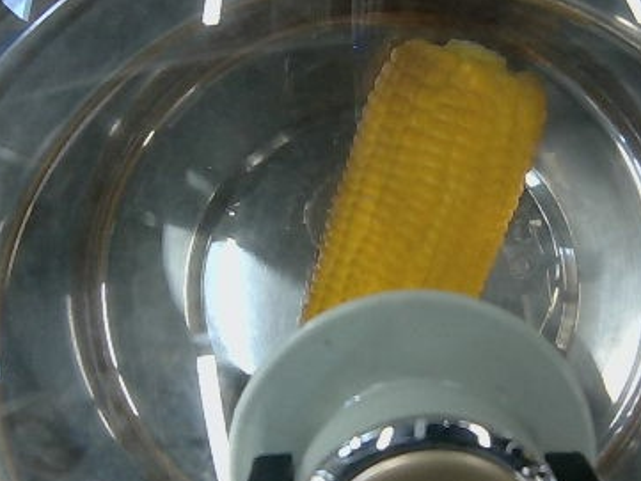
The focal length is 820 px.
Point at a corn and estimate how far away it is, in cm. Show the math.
Pixel: (434, 187)
Endpoints: (344, 167), (509, 222)
Span in the image = sqrt((509 - 344)^2 + (222 - 167)^2) = 174 px
True span ≈ 4.9 cm
Distance from the camera = focal length * true span / span in the image = 820 * 4.9 / 174 = 23.1 cm
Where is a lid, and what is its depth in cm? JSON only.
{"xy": [105, 125], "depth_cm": 20.7}
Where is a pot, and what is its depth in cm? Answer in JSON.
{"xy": [52, 213], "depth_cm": 21.2}
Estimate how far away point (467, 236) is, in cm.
22.5
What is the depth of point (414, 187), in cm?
22.3
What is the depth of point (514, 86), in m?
0.219
